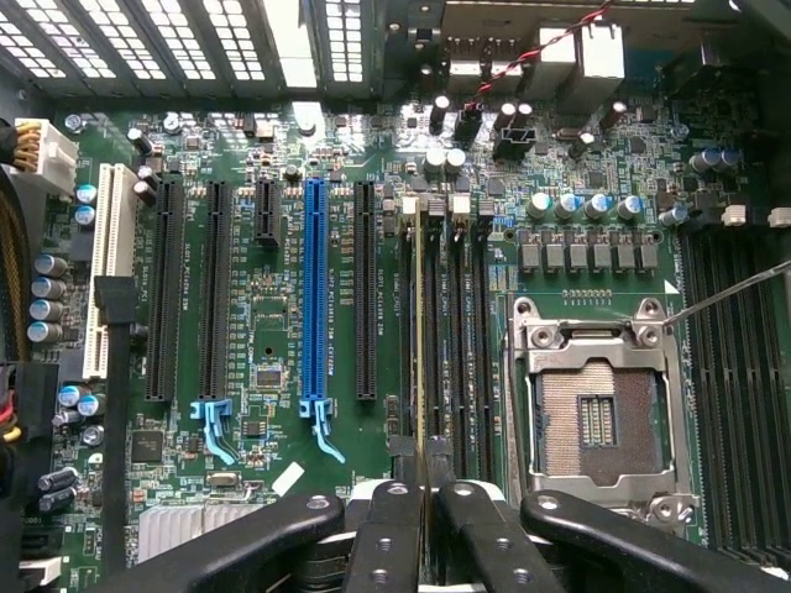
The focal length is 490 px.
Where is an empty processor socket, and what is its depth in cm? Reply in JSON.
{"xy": [596, 414], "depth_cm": 19.9}
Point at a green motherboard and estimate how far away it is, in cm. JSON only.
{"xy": [273, 409], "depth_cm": 19.7}
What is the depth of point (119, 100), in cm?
21.3
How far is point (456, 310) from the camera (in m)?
0.20
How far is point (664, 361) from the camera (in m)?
0.20
